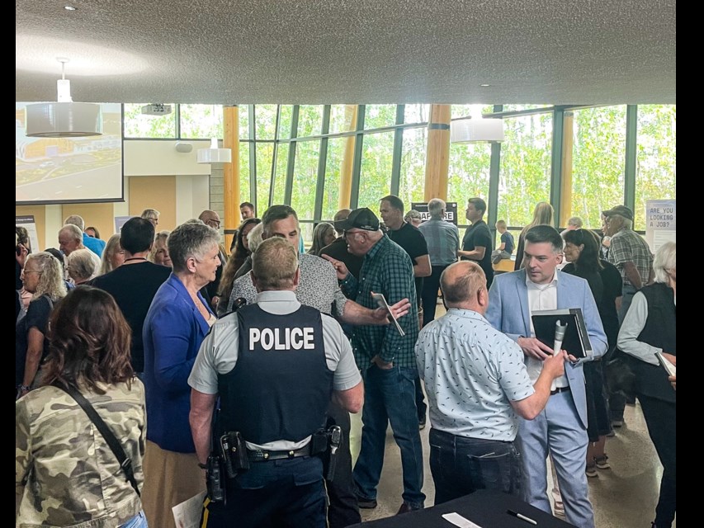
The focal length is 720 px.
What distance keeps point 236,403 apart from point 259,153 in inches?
647

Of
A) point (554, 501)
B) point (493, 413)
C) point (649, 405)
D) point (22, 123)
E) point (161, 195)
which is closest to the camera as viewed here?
point (493, 413)

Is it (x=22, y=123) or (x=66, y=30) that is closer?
(x=66, y=30)

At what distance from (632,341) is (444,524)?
1911 millimetres

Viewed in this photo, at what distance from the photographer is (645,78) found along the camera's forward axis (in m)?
5.12

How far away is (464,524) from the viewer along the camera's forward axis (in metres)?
1.81

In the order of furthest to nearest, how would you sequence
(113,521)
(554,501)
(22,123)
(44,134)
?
1. (22,123)
2. (44,134)
3. (554,501)
4. (113,521)

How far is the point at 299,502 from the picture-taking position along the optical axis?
258cm

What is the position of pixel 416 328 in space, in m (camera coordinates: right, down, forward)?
(0.37, 0.37, 4.14)

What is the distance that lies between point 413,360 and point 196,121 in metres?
14.2

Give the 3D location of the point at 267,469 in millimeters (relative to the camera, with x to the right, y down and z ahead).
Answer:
(-292, 715, 2511)

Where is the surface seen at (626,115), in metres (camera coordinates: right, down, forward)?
(3.86, -2.10, 10.23)

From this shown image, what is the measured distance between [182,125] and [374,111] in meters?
4.89

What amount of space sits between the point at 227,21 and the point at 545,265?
183 centimetres

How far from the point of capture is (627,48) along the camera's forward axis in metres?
3.93

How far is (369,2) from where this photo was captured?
9.61 ft

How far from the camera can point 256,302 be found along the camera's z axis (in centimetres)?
260

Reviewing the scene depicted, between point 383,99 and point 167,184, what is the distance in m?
11.4

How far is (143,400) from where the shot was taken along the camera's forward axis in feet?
7.49

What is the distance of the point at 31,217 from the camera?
915cm

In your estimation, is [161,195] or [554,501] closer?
[554,501]

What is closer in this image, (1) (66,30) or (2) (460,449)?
(2) (460,449)

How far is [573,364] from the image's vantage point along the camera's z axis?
3227mm
